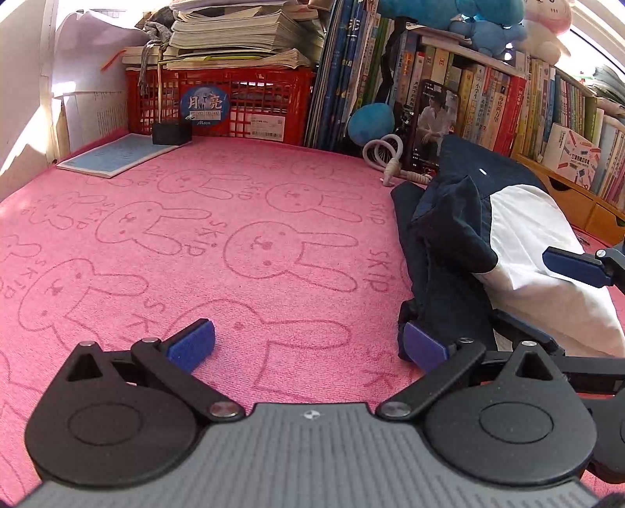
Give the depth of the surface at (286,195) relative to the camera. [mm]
307 mm.
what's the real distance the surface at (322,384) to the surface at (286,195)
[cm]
21.5 cm.
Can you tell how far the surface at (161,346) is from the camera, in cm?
9.3 cm.
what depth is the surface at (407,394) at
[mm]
65 mm.
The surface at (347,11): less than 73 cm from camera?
Yes.
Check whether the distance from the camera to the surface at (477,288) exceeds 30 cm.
No.
